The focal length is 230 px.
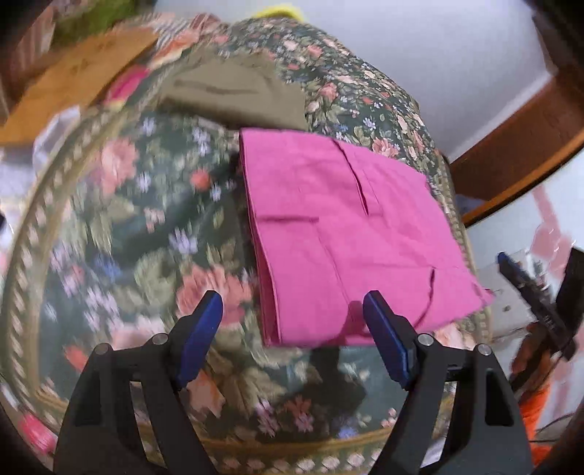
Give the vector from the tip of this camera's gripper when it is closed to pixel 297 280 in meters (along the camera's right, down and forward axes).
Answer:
(0.003, -0.008, 0.004)

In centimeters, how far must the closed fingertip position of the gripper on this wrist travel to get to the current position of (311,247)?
3.6

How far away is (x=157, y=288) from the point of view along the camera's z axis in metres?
0.147

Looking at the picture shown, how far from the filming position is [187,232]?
183 mm

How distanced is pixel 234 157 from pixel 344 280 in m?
0.172

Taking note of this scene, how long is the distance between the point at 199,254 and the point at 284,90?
290 mm

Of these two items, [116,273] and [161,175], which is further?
[161,175]

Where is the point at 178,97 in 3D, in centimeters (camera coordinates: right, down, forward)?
(-14.0, -16.9, 21.0)

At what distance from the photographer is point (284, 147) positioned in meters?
0.197

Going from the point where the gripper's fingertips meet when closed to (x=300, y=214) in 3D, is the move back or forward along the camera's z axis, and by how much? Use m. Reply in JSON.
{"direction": "forward", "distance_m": 0.033}

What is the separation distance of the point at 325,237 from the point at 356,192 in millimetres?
64

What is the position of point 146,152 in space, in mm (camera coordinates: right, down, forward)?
(-143, -80, 172)

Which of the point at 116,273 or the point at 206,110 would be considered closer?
the point at 116,273

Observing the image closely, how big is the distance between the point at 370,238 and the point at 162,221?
0.581ft

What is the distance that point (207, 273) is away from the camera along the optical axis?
0.164 m

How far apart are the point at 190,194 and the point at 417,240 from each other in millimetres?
225

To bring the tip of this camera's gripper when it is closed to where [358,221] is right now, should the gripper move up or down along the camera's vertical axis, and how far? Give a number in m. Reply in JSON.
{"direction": "up", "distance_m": 0.046}

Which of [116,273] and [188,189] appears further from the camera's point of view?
[188,189]

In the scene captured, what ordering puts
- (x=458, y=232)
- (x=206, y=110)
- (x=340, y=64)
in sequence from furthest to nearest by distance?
(x=340, y=64)
(x=458, y=232)
(x=206, y=110)

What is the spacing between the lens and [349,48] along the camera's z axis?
1.100 metres

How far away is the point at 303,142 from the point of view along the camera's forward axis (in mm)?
208

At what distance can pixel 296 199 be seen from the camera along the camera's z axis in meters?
0.170

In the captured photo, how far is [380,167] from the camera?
236 millimetres

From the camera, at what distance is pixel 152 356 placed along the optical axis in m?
0.060

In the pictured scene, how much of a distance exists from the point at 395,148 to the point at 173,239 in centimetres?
41.4

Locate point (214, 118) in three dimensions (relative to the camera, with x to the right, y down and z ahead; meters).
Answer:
(-0.101, -0.149, 0.246)

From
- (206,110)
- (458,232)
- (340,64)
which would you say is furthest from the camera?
(340,64)
